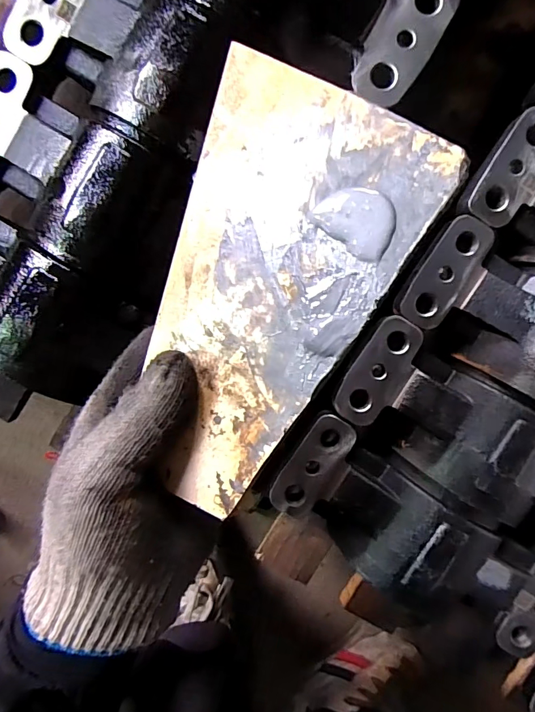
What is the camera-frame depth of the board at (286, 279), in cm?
18.7
